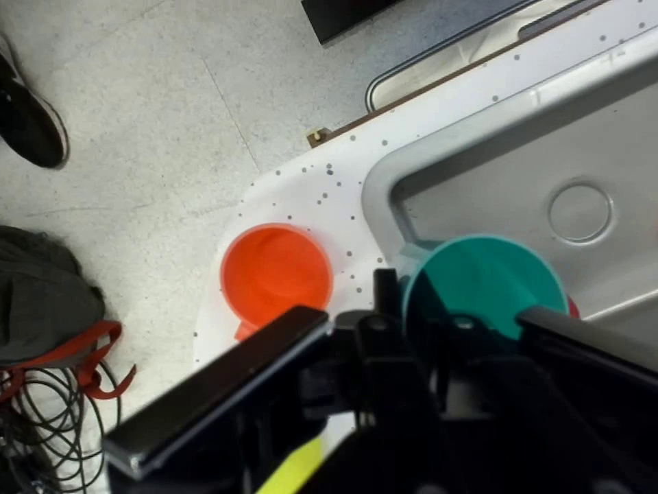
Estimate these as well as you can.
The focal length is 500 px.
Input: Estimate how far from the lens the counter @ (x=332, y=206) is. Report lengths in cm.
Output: About 29 centimetres.
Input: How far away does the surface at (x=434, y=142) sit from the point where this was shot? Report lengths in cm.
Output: It's roughly 27 centimetres from the lens.
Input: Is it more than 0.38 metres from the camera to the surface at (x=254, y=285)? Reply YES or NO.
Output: NO
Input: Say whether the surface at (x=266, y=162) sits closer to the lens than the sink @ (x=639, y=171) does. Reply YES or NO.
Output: NO
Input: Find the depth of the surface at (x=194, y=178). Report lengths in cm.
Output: Its depth is about 83 centimetres.
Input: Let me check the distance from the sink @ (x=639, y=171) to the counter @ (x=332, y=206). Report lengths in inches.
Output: approx 8 inches
